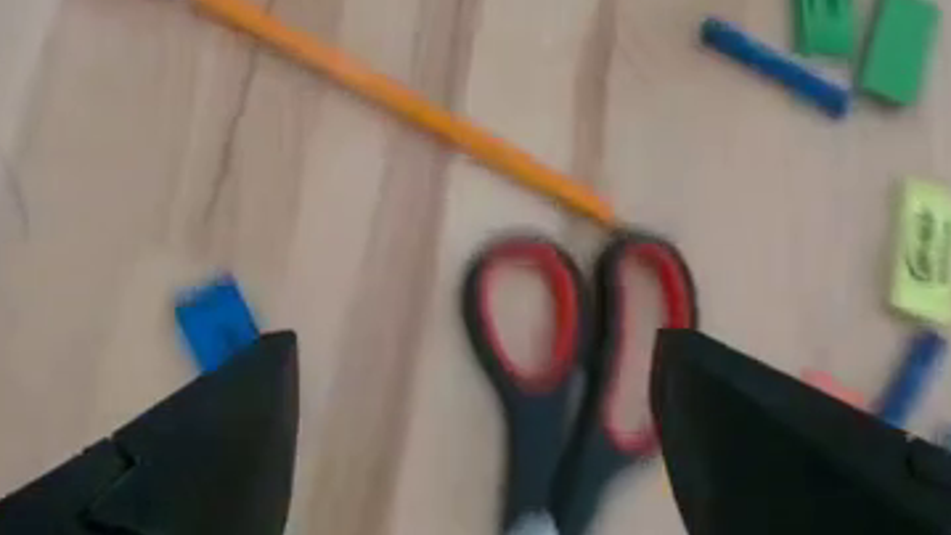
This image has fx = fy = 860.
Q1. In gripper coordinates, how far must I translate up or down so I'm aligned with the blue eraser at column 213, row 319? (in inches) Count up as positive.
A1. -2.5

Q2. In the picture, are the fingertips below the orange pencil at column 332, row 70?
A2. yep

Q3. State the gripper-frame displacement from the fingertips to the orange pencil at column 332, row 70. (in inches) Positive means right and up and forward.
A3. -1.2, 0.1, 7.3

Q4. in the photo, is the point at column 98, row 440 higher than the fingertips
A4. nope

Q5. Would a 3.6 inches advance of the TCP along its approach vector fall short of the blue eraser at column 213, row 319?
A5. yep

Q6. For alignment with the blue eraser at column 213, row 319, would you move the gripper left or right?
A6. left

